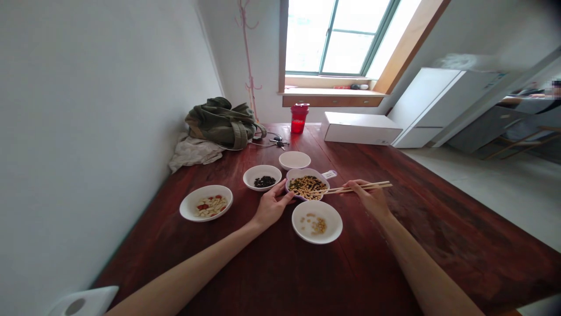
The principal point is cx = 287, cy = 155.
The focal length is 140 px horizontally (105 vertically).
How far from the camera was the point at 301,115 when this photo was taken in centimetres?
72.2

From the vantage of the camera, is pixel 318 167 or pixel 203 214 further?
pixel 318 167

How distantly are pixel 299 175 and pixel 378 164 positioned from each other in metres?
0.37

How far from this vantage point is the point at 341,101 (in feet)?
6.62

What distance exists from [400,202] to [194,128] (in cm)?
82.4

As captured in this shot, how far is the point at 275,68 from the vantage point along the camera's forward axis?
140.7 cm

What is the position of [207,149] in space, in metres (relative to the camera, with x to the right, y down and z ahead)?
(-0.313, -0.032, 0.541)

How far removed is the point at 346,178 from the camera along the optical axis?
1.697 feet

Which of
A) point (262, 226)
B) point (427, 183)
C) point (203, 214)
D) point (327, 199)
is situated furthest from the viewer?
point (427, 183)

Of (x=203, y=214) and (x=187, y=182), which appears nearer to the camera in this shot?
(x=203, y=214)

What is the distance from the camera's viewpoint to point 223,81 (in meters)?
1.34

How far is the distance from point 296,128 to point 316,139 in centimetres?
13.4

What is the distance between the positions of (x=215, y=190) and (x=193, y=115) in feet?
1.39

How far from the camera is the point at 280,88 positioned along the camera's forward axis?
1.65 metres

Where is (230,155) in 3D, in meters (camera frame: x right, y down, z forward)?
(-0.249, -0.001, 0.601)

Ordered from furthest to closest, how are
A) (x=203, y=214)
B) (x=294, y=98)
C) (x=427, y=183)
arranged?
(x=294, y=98) → (x=427, y=183) → (x=203, y=214)

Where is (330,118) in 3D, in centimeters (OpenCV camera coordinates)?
(22.3, -25.4, 72.0)

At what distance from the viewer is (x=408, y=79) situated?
1.77m

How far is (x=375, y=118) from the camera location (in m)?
0.78

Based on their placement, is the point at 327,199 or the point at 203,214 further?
the point at 327,199

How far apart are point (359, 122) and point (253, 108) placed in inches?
52.03

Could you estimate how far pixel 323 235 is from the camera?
33.1 centimetres

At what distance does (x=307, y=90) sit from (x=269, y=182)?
1.88 metres
